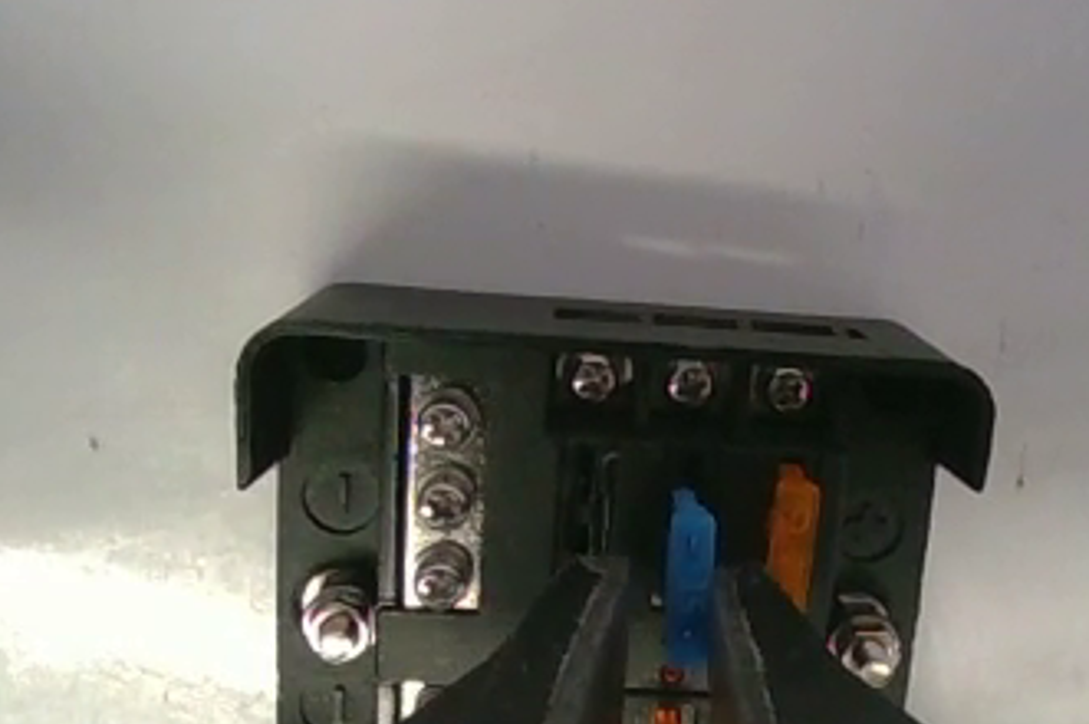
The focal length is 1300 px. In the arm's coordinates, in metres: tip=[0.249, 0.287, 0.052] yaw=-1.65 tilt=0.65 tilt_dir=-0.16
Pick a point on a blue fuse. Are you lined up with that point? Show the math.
Blue fuse: pixel (692, 538)
Going straight down, the gripper lands at: (640, 579)
Offset right in the picture ≈ 0.007 m
Offset up in the picture ≈ 0.007 m
Picture right, in the arm's axes = (cos(yaw), sin(yaw)) = (cos(-1.65), sin(-1.65)) = (-0.079, -0.997)
Picture up, in the arm's axes = (-sin(yaw), cos(yaw)) = (0.997, -0.079)
Move = offset right × picture right + offset up × picture up = 0.007 × (-0.079, -0.997) + 0.007 × (0.997, -0.079) = (0.006, -0.008) m
New position = tip + move = (0.249, 0.287) + (0.006, -0.008) = (0.255, 0.279) m
Distance to move = √(0.006² + (-0.008)²) = 0.010 m
Lined up (within 0.02 m)? 0.010 < 0.02, so yes
